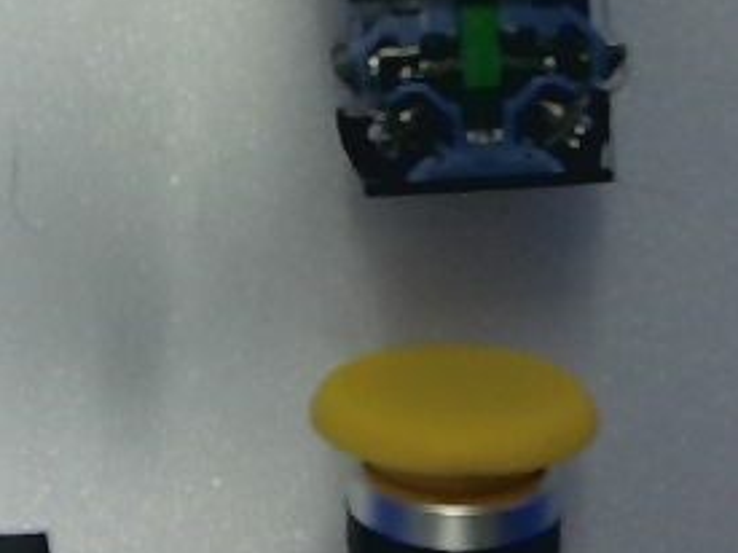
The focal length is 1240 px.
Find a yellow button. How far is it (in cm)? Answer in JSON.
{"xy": [430, 409], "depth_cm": 17.1}
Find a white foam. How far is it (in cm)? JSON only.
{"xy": [119, 248], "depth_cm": 18.9}
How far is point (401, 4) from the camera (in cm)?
15.5
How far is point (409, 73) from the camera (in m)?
0.157
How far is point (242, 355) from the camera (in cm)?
19.0
